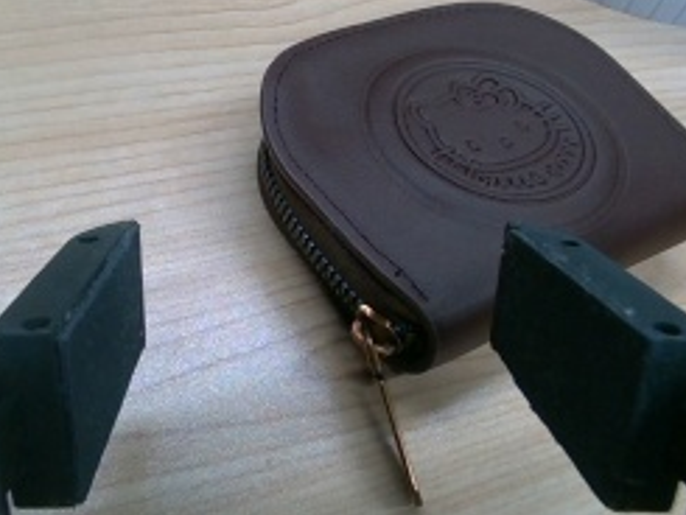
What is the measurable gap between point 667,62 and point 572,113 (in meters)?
0.113

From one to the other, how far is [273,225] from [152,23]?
8.6 centimetres

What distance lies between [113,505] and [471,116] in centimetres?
11.6

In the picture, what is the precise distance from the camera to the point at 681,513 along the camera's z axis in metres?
0.127

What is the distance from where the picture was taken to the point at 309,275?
14.6cm

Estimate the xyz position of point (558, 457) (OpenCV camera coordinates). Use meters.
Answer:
(0.045, 0.042, 0.137)

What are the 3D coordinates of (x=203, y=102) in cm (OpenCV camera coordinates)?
(-4.1, -4.5, 17.1)

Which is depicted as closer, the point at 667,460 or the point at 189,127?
the point at 667,460

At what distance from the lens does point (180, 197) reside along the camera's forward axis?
0.150 metres

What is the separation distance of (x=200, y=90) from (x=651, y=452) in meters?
0.143

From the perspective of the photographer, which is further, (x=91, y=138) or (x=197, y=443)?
(x=91, y=138)

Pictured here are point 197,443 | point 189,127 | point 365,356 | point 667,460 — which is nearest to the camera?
point 667,460

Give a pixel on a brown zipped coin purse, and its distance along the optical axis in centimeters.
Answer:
[497,160], 14.5 centimeters

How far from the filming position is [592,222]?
0.465ft

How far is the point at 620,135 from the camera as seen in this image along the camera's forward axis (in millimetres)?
159

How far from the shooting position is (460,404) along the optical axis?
13.8cm

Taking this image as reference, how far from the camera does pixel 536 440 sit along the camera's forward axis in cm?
13.8

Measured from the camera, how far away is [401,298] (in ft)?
0.397
